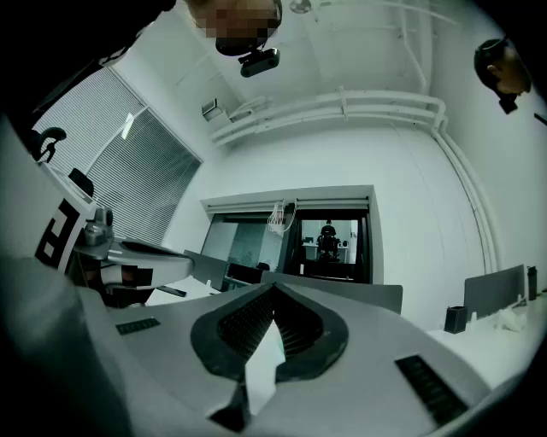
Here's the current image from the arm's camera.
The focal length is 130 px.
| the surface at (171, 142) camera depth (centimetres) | 132 |
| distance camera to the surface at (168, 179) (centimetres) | 138 |
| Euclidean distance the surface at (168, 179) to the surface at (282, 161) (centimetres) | 149 |
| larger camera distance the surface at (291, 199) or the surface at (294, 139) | surface at (294, 139) |
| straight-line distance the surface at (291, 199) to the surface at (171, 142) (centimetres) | 178 |
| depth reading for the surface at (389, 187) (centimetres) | 83 |
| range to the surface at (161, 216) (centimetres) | 133 |
